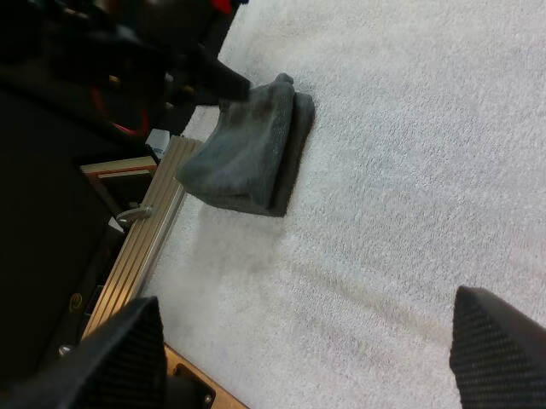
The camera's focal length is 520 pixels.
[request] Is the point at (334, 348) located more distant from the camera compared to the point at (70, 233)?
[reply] No.
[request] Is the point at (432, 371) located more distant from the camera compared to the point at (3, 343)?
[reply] No.
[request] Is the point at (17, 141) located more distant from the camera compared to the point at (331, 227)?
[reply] Yes.
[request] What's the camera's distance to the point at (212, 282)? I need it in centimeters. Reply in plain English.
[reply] Roughly 63cm from the viewpoint.
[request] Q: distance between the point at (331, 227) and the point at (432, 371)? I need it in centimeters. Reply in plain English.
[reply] About 17cm.
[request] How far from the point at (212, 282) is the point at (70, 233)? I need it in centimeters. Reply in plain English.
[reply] Around 78cm, point to point.
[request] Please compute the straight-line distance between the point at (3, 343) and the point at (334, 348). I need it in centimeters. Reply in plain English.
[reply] Best guess: 107cm.
